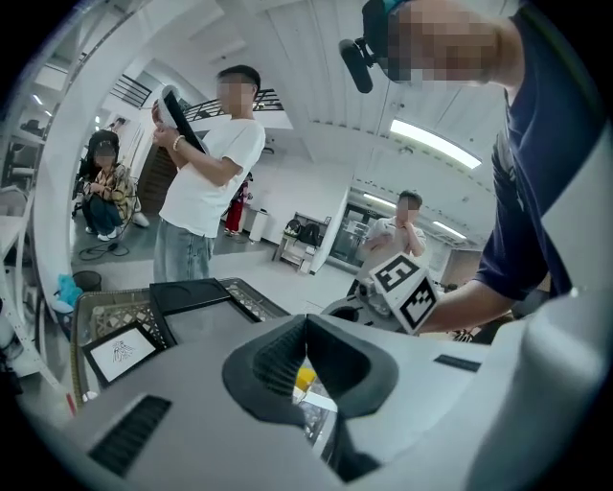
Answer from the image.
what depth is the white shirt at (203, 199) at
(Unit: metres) 0.52m.
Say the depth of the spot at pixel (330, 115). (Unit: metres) 1.83m.
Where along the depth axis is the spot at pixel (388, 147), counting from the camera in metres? 1.89m.
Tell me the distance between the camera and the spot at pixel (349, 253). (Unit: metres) 4.89m.
